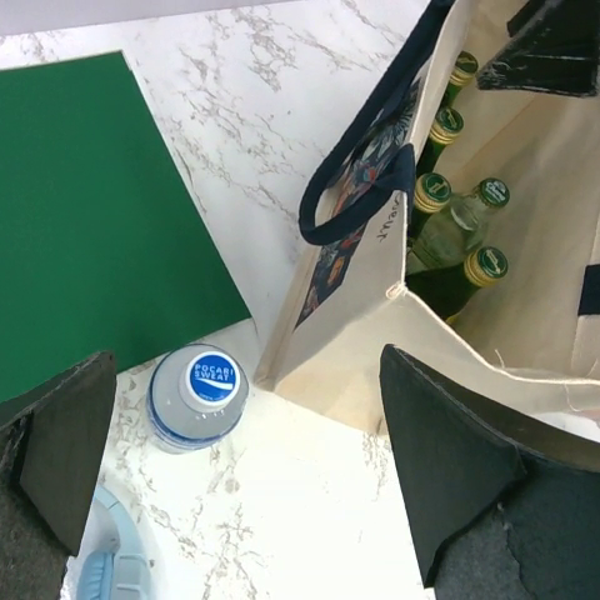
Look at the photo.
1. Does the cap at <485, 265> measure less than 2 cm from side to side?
No
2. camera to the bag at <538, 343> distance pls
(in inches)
About 12.4 in
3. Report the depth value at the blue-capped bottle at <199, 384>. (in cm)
About 25.3 cm
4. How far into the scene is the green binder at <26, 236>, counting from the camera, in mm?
About 408 mm
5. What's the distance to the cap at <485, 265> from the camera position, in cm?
About 34.7 cm
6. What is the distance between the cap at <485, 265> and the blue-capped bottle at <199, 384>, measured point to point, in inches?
About 8.9 in
